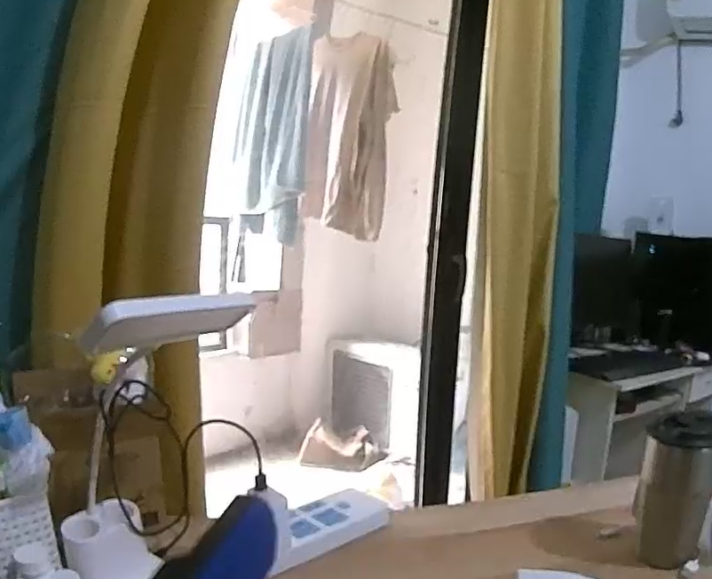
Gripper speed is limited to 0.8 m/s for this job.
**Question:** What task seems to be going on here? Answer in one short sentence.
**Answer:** The gripper seems to be handling a plug at a power strip on the desk.

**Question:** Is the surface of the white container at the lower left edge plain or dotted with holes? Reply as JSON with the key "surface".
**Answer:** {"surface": "dotted with holes"}

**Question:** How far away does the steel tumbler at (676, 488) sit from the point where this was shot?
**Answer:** 44.6 centimetres

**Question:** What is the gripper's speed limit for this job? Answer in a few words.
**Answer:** 0.8 m/s

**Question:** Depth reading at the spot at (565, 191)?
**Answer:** 123.0 centimetres

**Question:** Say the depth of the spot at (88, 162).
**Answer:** 58.8 centimetres

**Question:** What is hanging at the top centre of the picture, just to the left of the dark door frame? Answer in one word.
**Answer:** Shirt

